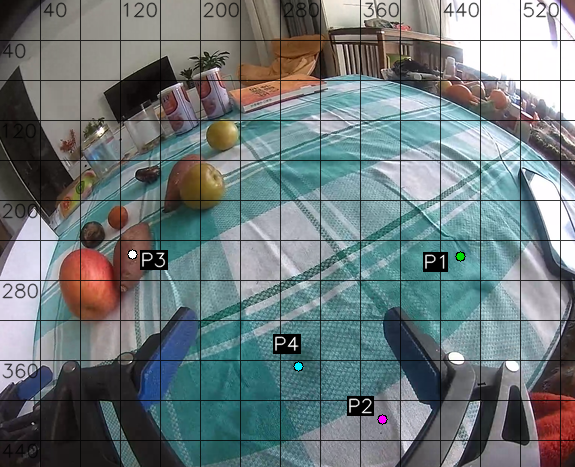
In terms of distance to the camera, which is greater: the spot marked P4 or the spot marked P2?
The spot marked P4
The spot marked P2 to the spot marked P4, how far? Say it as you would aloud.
Six centimetres
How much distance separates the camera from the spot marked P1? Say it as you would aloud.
Fourteen centimetres
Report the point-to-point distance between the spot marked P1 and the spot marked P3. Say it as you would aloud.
Twenty-eight centimetres
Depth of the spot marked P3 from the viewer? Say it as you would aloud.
Eighteen centimetres
